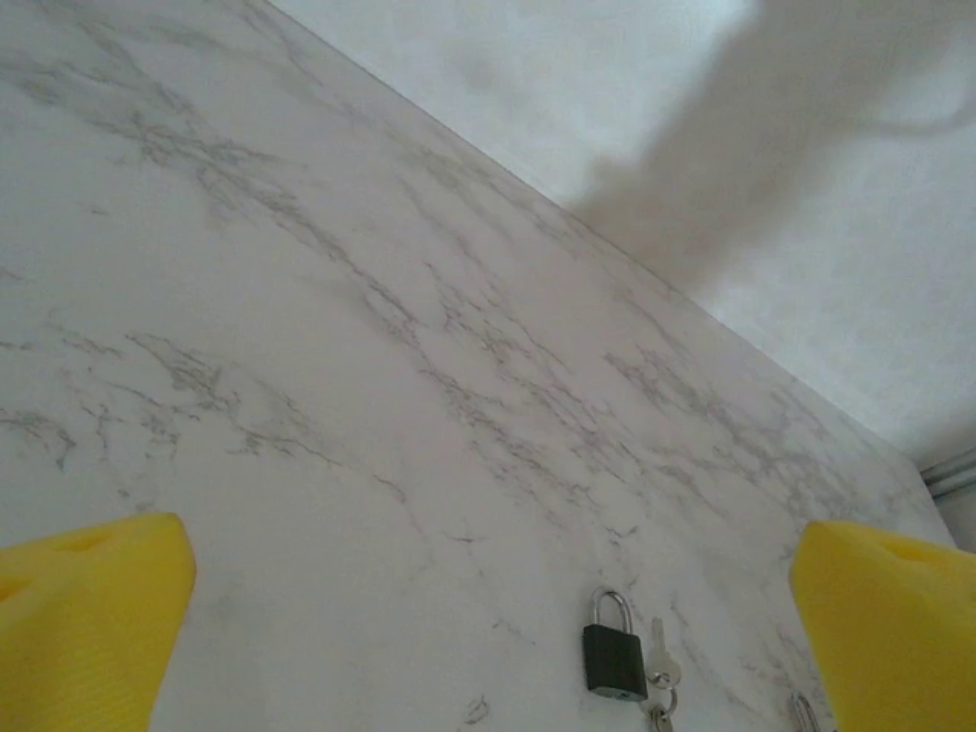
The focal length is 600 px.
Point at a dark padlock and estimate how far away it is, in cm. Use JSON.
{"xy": [612, 651], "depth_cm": 27.8}
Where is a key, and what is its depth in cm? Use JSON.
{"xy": [662, 667], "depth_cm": 30.5}
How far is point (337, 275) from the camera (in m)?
0.328
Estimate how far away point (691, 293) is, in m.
0.611
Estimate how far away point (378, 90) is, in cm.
47.5
